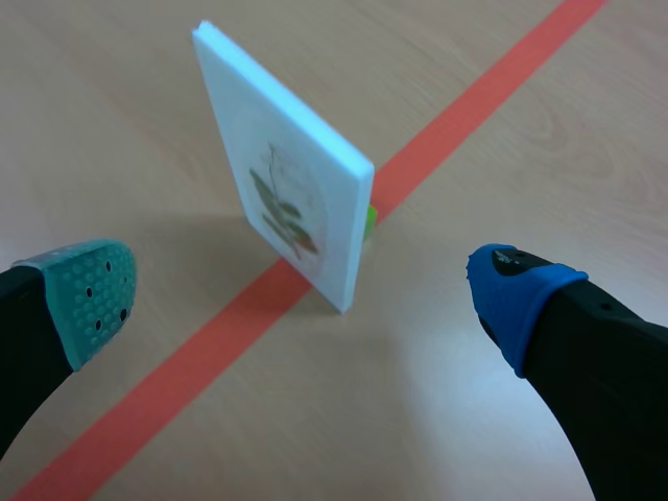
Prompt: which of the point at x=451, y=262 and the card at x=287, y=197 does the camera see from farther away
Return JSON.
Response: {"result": "point at x=451, y=262"}

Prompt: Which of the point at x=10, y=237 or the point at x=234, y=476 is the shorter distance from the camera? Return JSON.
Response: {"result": "point at x=234, y=476"}

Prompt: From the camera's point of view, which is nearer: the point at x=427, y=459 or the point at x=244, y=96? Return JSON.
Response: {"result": "point at x=244, y=96"}

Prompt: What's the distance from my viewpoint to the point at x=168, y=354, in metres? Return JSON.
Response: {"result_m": 0.172}

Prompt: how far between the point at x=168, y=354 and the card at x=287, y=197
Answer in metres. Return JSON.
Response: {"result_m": 0.093}

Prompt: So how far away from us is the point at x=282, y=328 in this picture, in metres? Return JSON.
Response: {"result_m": 0.177}

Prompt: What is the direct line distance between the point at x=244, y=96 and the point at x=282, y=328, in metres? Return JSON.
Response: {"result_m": 0.103}

